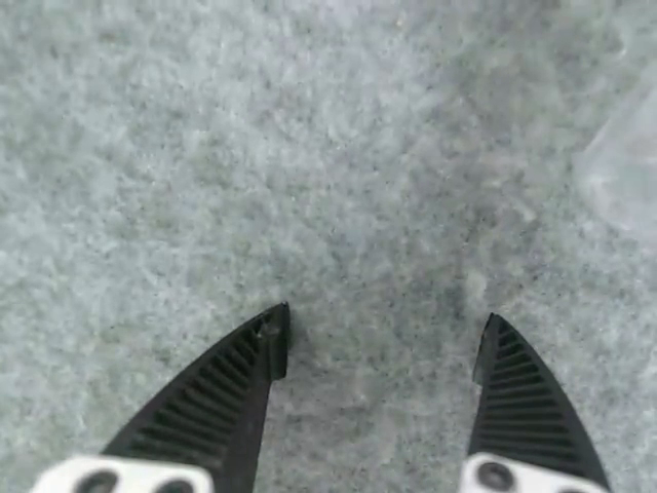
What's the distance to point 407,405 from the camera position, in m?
0.133 m
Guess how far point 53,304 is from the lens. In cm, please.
11.7 cm
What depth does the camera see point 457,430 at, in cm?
13.6 cm
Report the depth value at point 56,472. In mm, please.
72 mm
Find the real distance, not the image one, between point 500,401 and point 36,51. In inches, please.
5.2 in
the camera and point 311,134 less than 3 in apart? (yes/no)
No
